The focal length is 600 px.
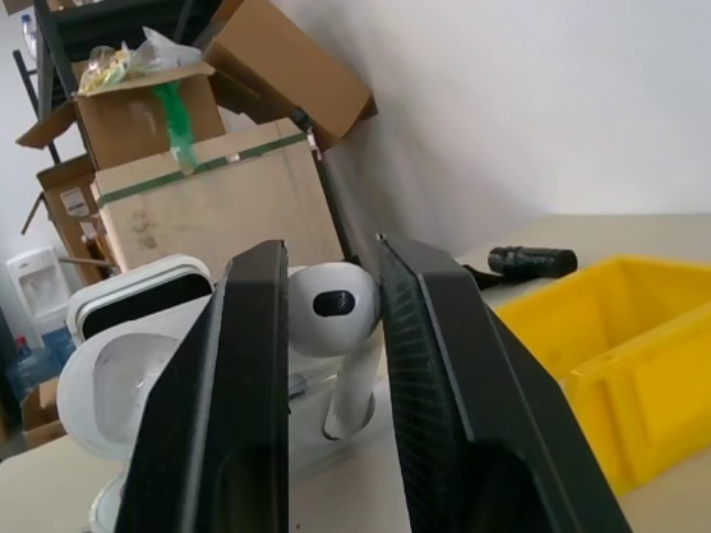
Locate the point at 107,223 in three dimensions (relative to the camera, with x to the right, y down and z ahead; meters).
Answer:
(-0.443, -0.076, 1.026)

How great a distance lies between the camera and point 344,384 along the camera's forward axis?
0.119 meters

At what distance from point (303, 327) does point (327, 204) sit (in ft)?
3.689

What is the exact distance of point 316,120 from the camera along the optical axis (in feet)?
3.916

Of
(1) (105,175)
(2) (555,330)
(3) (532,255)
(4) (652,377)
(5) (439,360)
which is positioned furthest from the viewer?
(1) (105,175)

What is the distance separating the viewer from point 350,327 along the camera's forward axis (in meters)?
0.097

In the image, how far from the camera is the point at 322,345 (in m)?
0.098

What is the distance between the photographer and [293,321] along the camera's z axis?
0.098 meters

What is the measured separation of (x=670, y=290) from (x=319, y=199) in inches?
33.13

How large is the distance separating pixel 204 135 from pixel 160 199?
15.1 cm

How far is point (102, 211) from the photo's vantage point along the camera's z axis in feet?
3.381

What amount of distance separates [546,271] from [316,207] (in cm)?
57.6

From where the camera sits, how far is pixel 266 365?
0.065 metres

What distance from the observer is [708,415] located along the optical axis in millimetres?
355

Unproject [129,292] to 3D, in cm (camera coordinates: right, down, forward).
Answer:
(-7.0, 0.8, 18.0)

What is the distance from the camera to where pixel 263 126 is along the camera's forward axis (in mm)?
1138

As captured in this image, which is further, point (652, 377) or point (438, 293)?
point (652, 377)

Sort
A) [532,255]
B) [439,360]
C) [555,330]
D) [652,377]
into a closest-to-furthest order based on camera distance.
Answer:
[439,360] < [652,377] < [555,330] < [532,255]

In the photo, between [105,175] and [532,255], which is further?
[105,175]

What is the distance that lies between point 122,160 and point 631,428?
0.963 metres

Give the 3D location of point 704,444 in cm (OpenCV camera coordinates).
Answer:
(19.3, 9.9, 35.8)

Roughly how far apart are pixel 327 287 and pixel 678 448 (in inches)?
12.78

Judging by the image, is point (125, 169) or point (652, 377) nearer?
point (652, 377)
